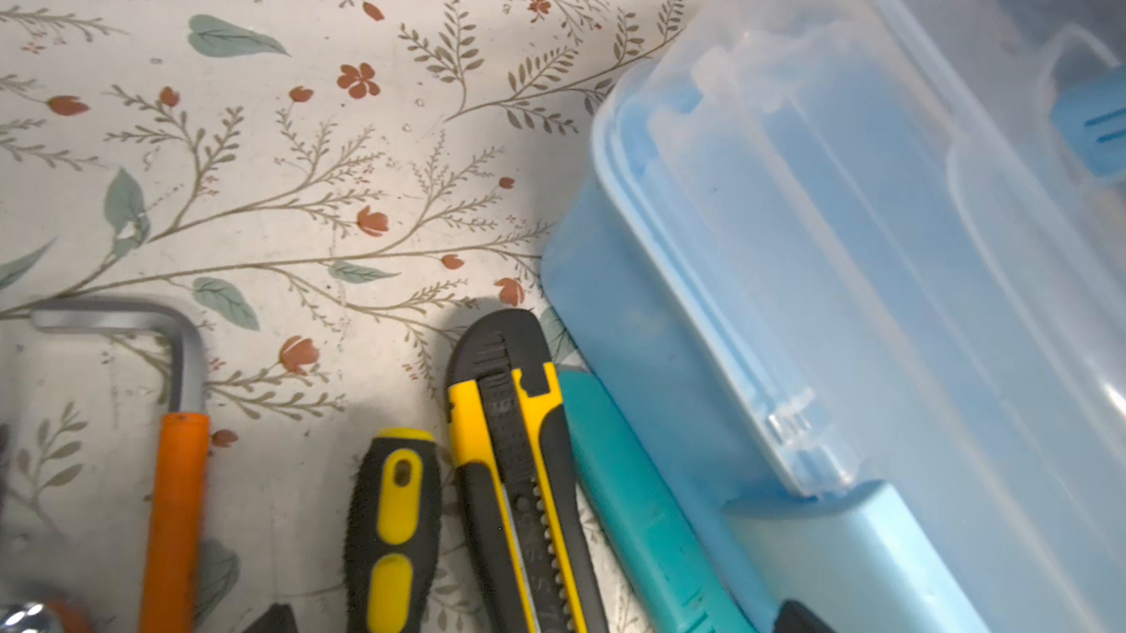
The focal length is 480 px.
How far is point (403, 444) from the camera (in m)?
0.136
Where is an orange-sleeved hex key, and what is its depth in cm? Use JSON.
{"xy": [59, 315], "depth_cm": 13.1}
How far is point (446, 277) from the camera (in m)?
0.181
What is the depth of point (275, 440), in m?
0.146
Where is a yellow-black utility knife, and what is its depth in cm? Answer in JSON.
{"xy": [512, 443], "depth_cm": 15.3}
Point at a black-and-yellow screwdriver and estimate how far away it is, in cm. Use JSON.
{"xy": [393, 514], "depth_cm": 12.8}
